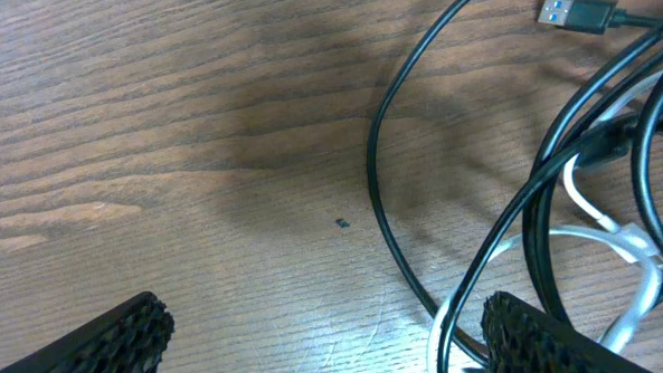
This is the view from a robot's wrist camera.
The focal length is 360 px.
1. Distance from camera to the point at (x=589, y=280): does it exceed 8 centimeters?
yes
